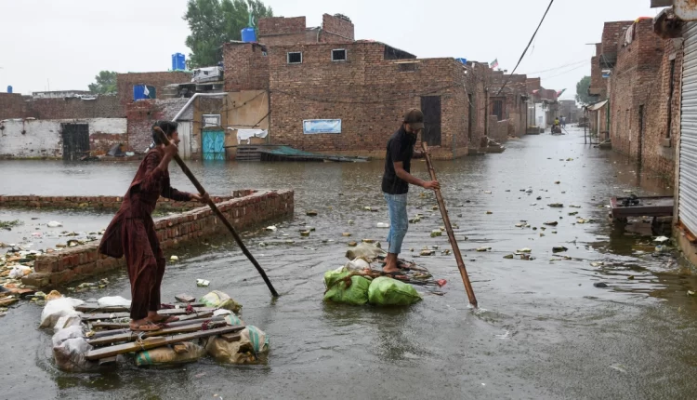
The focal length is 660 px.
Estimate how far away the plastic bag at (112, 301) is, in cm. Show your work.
Edges: (97, 300), (131, 302)
True size ≈ 30.2 cm
Apparent size = √((131 - 97)² + (302 - 300)²) = 34 px
Distance from the camera = focal length × true size / apparent size = 660 × 30.2 / 34 = 586.2 cm
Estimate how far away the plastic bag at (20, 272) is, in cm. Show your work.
Edges: (8, 273), (32, 270)
True size ≈ 25.9 cm
Apparent size = √((32 - 8)² + (273 - 270)²) = 24 px
Distance from the camera = focal length × true size / apparent size = 660 × 25.9 / 24 = 712.2 cm
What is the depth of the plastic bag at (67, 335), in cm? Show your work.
Edges: (51, 339), (83, 329)
True size ≈ 23.9 cm
Apparent size = √((83 - 51)² + (339 - 329)²) = 34 px
Distance from the camera = focal length × true size / apparent size = 660 × 23.9 / 34 = 463.9 cm
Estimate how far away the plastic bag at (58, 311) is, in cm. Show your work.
Edges: (39, 325), (83, 301)
True size ≈ 42.4 cm
Apparent size = √((83 - 39)² + (325 - 301)²) = 50 px
Distance from the camera = focal length × true size / apparent size = 660 × 42.4 / 50 = 559.7 cm
